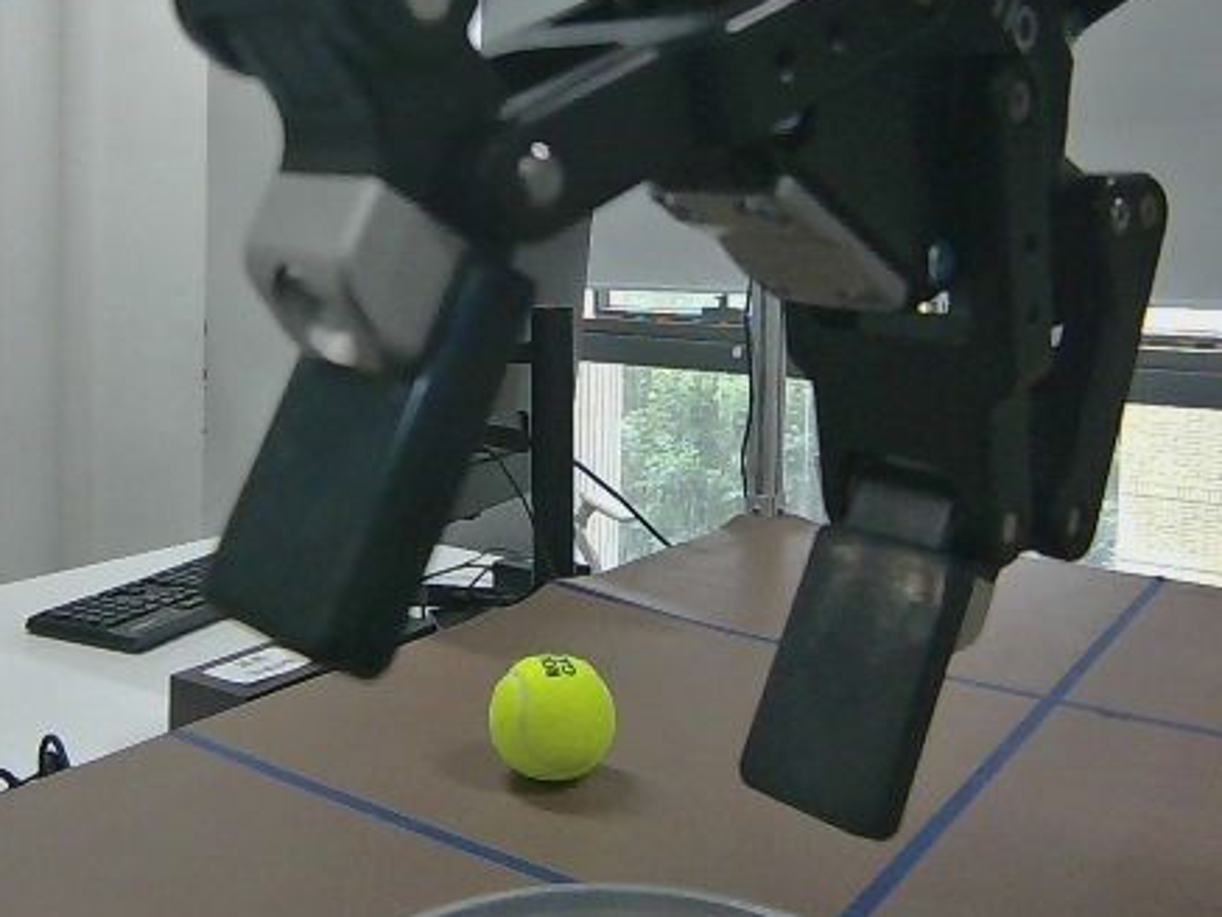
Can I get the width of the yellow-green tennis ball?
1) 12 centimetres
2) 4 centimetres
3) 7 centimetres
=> 3) 7 centimetres
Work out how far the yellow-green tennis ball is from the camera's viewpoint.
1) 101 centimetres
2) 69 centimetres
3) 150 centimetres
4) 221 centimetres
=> 2) 69 centimetres
